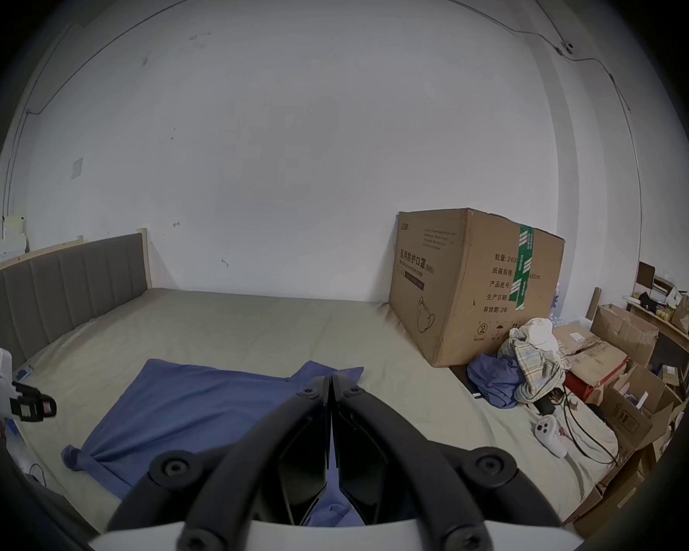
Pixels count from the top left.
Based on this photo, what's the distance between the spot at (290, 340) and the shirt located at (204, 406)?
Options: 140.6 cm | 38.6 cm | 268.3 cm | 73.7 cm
38.6 cm
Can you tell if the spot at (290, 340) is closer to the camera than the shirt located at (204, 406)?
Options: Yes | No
No
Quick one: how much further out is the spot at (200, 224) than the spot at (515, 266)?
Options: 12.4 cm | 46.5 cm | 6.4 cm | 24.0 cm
46.5 cm
